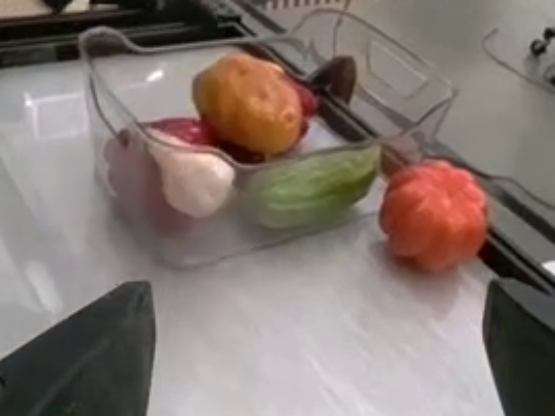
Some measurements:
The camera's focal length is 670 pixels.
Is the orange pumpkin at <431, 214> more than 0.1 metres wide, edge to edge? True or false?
false

